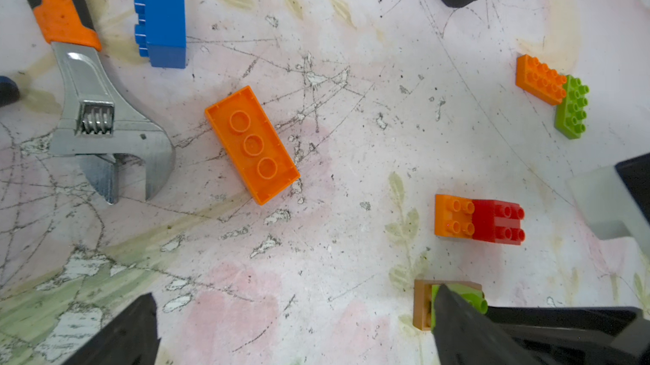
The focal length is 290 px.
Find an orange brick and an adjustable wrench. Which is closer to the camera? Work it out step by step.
Orange brick: at (236, 116), depth: about 17.8 cm
Adjustable wrench: at (102, 128), depth: about 15.0 cm
Comparison: 15.0 < 17.8
Answer: adjustable wrench
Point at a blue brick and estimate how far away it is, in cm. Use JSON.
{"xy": [159, 6], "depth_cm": 14.9}
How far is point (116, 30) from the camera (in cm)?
16.8
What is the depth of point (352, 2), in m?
0.24
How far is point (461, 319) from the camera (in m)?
0.08
